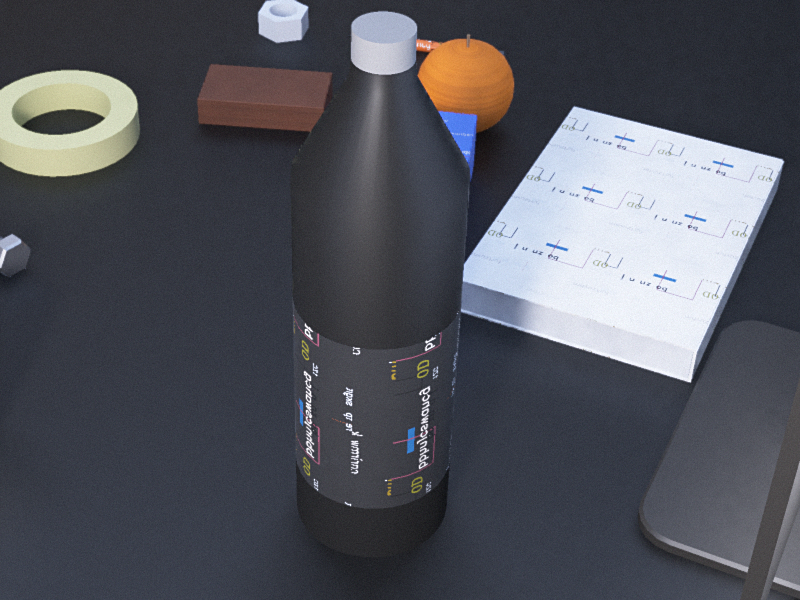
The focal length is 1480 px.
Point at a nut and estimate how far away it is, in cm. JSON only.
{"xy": [283, 20], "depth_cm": 127.6}
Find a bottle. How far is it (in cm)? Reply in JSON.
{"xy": [377, 301], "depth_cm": 71.9}
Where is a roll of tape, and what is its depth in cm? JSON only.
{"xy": [73, 146], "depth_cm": 110.8}
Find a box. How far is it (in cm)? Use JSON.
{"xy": [263, 97], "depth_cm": 117.1}
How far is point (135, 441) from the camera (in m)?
0.902
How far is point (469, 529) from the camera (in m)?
0.855
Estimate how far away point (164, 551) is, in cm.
83.5
